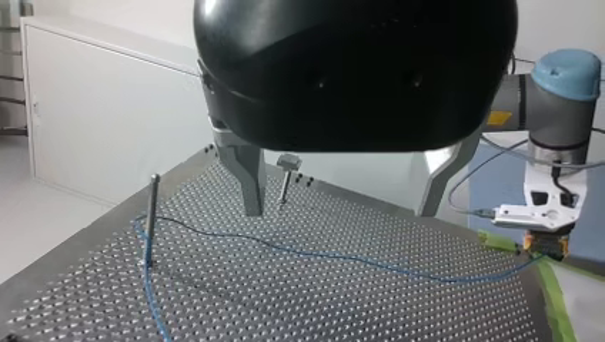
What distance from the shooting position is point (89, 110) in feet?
5.640

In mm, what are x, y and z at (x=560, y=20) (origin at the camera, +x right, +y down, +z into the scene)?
(818, -532, 1406)

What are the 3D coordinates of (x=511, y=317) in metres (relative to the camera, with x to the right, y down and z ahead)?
(0.359, 0.234, 0.767)

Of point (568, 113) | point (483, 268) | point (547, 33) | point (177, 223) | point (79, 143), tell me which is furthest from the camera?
point (79, 143)

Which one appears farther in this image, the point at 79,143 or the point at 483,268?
the point at 79,143

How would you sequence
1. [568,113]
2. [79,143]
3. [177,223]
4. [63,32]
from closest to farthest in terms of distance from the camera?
[568,113] < [177,223] < [63,32] < [79,143]

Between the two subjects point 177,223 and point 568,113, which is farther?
point 177,223

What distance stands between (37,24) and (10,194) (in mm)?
708

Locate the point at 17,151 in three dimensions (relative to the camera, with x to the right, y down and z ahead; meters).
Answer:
(-1.412, -0.160, 2.119)

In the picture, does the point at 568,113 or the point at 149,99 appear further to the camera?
the point at 149,99

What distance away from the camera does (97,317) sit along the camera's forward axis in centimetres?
56.5

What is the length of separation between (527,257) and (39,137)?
74.31 inches

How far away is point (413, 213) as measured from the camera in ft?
3.393

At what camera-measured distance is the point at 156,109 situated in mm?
1633

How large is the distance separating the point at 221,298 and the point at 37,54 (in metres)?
1.536

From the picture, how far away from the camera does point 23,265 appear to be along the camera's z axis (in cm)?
150.6

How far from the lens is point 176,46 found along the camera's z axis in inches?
69.36

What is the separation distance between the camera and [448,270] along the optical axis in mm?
853

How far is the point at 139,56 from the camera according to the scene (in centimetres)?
157.5

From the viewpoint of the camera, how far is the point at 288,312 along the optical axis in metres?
0.651

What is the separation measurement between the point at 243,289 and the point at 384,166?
92.5 cm

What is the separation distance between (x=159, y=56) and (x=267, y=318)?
49.21 inches

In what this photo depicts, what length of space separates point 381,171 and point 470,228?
0.500 metres
